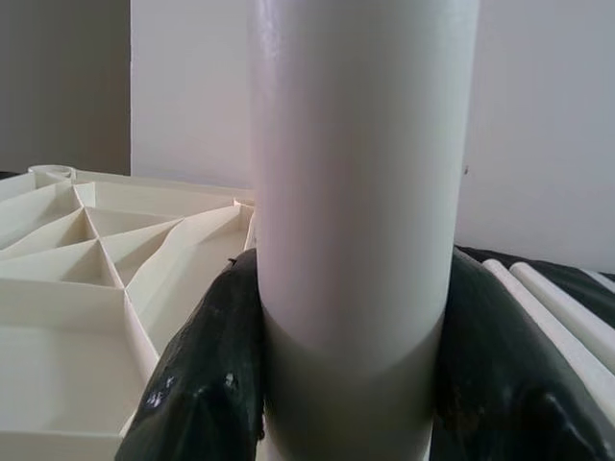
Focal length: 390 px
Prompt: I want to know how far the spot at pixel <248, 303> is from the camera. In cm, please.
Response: 6.7 cm

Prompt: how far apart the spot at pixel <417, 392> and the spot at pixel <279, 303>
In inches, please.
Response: 1.1 in

